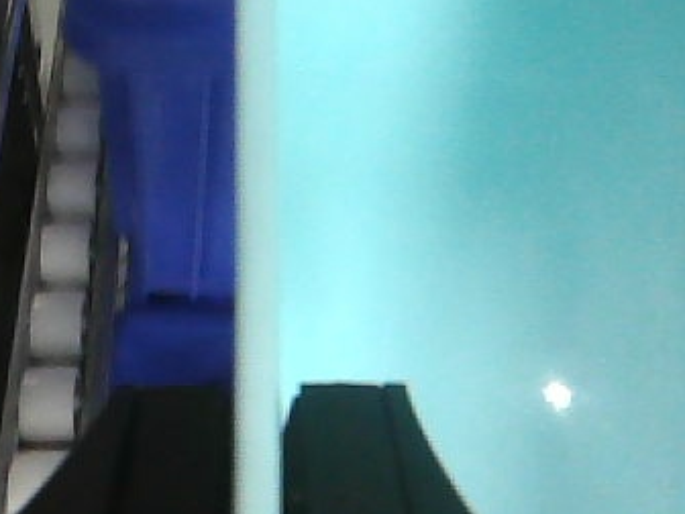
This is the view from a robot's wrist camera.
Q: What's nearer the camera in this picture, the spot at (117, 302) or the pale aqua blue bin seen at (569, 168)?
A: the pale aqua blue bin seen at (569, 168)
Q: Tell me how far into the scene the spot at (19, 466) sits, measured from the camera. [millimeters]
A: roughly 415 mm
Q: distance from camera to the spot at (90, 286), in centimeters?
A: roughly 45.4 cm
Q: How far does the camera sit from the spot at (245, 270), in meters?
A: roughly 0.106 m
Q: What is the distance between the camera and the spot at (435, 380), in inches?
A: roughly 8.8 in
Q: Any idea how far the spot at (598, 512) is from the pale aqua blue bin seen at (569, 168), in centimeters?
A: roughly 7.2 cm
